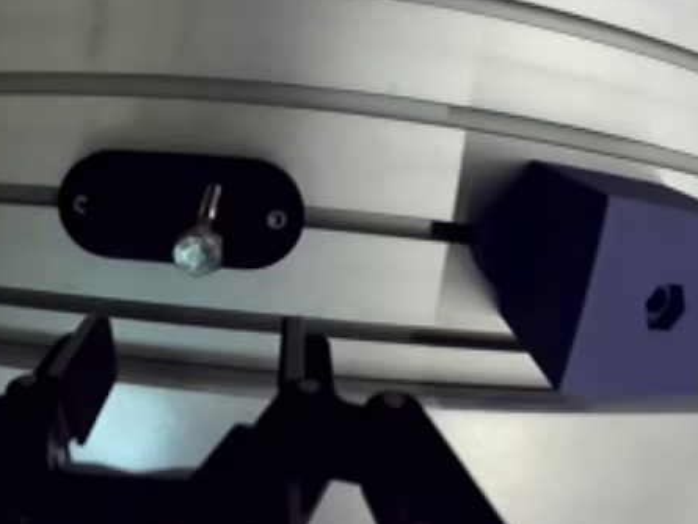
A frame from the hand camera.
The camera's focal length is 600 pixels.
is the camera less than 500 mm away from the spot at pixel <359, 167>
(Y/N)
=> Y.
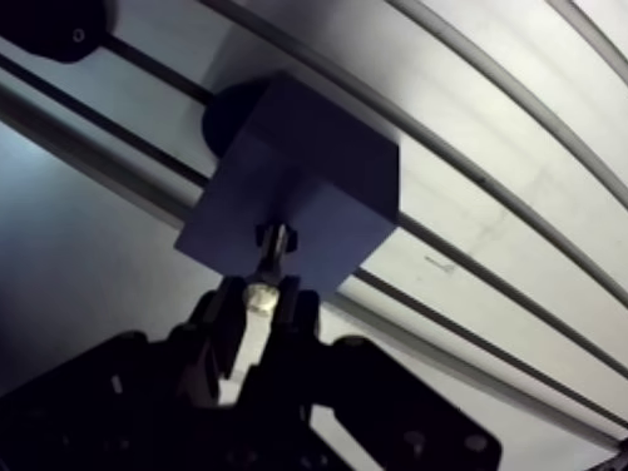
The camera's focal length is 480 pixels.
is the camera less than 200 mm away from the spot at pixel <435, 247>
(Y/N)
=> N.
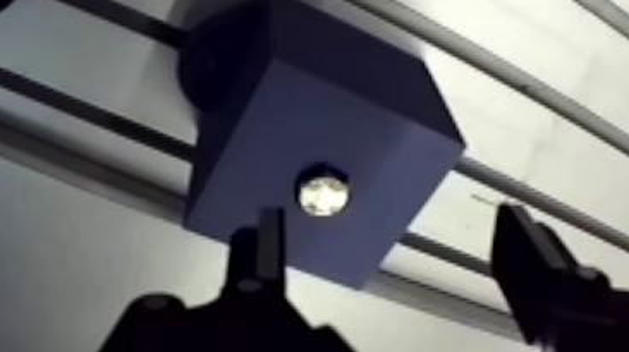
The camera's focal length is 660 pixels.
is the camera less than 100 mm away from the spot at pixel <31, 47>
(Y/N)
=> N.
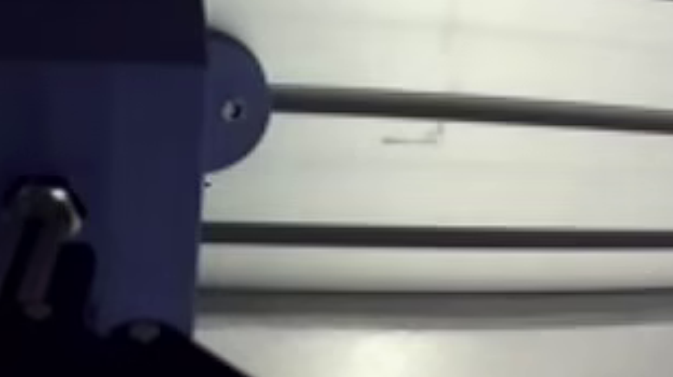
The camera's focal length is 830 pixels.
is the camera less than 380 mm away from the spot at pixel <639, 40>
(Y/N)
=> Y.
